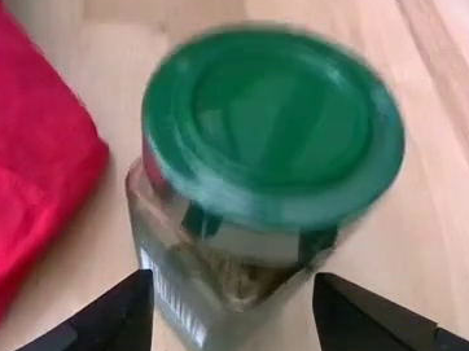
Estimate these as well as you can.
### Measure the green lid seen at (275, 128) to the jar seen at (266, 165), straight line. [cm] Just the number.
0.7

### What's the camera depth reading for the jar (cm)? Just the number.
6.4

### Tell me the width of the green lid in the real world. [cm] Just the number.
4.2

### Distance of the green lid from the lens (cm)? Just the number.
6.8

